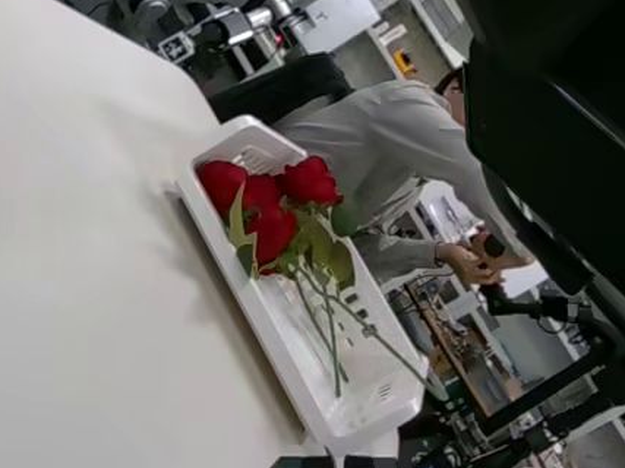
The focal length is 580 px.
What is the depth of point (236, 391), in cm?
52.1
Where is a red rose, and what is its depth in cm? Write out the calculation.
Location: (272, 231)
Endpoints: (265, 207), (280, 252)
Size in pixels = sqrt((280 - 265)^2 + (252 - 207)^2) = 47 px
Real size ≈ 5.6 cm
Distance = focal length * real size / size in pixels = 580 * 5.6 / 47 = 69.1 cm
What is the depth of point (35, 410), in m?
0.304
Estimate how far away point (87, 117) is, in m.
0.555
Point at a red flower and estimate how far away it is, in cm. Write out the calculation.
Location: (309, 179)
Endpoints: (286, 194), (333, 176)
Size in pixels = sqrt((333 - 286)^2 + (194 - 176)^2) = 50 px
Real size ≈ 6.8 cm
Distance = focal length * real size / size in pixels = 580 * 6.8 / 50 = 78.9 cm
